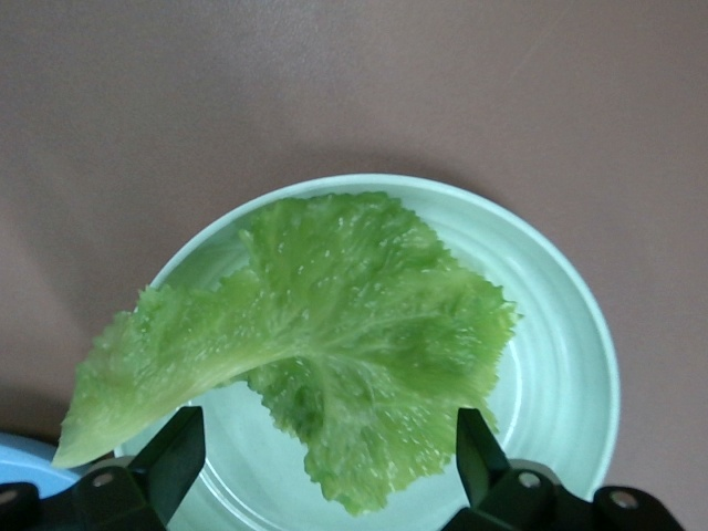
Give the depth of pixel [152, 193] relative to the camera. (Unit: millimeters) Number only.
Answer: 170
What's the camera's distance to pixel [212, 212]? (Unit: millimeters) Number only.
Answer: 173
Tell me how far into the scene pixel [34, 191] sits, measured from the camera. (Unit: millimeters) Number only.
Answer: 168
